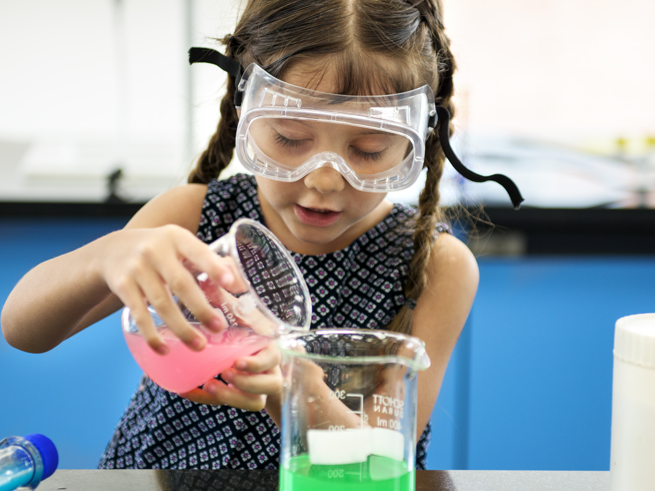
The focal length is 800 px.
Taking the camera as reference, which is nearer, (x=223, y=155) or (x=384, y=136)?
(x=384, y=136)

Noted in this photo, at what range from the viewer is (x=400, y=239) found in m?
1.38

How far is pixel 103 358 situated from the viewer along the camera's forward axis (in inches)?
80.8

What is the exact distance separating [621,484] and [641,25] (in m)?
2.20

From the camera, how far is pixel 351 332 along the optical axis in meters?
0.69

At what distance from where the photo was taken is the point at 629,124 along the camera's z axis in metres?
2.53

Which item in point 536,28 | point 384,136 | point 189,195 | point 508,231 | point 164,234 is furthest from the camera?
point 536,28

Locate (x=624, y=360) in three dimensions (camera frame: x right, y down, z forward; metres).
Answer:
(0.24, 0.09, 0.64)

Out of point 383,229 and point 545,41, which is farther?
point 545,41

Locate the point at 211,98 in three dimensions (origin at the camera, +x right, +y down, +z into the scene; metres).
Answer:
(-0.30, -0.38, 2.04)

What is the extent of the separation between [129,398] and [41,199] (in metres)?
0.57

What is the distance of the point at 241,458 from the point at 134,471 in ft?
1.35

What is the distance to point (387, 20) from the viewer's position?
1123mm

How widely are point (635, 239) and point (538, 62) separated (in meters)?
0.68

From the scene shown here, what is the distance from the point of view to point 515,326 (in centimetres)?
209

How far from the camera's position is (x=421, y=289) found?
4.31 ft

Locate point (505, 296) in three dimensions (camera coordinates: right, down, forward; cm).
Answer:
(47, 13, 209)

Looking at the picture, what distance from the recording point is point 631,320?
67 cm

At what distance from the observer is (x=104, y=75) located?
2.46 meters

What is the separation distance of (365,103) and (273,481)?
48 centimetres

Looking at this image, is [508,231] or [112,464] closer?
[112,464]

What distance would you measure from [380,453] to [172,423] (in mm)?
683

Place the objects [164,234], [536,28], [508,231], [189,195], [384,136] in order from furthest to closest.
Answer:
[536,28]
[508,231]
[189,195]
[384,136]
[164,234]
